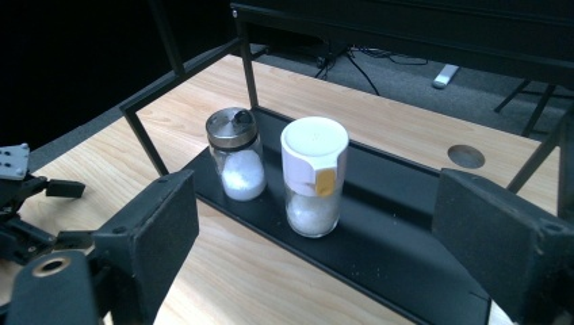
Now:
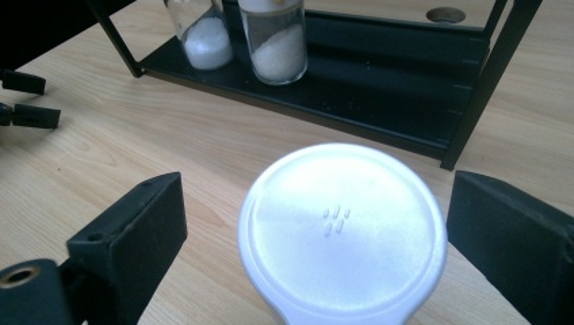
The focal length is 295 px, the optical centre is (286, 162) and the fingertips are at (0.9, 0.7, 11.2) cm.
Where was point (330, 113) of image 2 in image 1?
[358, 281]
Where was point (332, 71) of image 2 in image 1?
[360, 222]
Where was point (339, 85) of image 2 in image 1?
[367, 243]
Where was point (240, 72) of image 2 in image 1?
[273, 211]
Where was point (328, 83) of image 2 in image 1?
[357, 238]
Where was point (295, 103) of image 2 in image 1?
[324, 263]
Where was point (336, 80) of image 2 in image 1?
[364, 235]
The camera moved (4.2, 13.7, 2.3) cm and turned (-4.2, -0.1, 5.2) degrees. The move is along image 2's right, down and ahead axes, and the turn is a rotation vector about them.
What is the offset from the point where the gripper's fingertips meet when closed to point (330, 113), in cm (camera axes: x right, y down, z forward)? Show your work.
Same point in image 1: (358, 281)
Lens distortion: small
With the camera's turn undone = (358, 281) rotated by (4.2, 0.1, -5.2) degrees = (366, 250)
Shift in y = 250 − 113 = 137 px
Pixels from centre = 250 − 162 = 88 px
Depth = (focal length × move down − pixels from centre × move ahead) ÷ shift = (295 × 13.7 − 88 × 2.3) ÷ 137 = (4041.5 − 202.4) ÷ 137 = 3839.1 ÷ 137 = 28.0 cm
Right of the camera = (x − centre x) × depth ÷ focal length = (330 − 286) × 28.0 ÷ 295 = 4.2 cm
Down from the camera = (y − centre y) × depth ÷ focal length = (113 − 162) × 28.0 ÷ 295 = -4.7 cm
Offset = (right, down, depth) − fingertips = (4.2, -4.7, 28.0) − (0.9, 0.7, 11.2) = (3.3, -5.4, 16.8) cm
Between the fingers? no
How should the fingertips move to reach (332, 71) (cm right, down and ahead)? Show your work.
Same point in image 1: (360, 222)
Lens distortion: small
With the camera's turn undone = (360, 222) rotated by (4.2, 0.1, -5.2) degrees = (364, 193)
Shift in y = 193 − 71 = 122 px
Pixels from centre = 193 − 162 = 31 px
Depth = (focal length × move down − pixels from centre × move ahead) ÷ shift = (295 × 13.7 − 31 × 2.3) ÷ 122 = (4041.5 − 71.3) ÷ 122 = 3970.2 ÷ 122 = 32.5 cm
Right of the camera = (x − centre x) × depth ÷ focal length = (332 − 286) × 32.5 ÷ 295 = 5.1 cm
Down from the camera = (y − centre y) × depth ÷ focal length = (71 − 162) × 32.5 ÷ 295 = -10.0 cm
Offset = (right, down, depth) − fingertips = (5.1, -10.0, 32.5) − (0.9, 0.7, 11.2) = (4.2, -10.7, 21.3) cm
Between the fingers? no
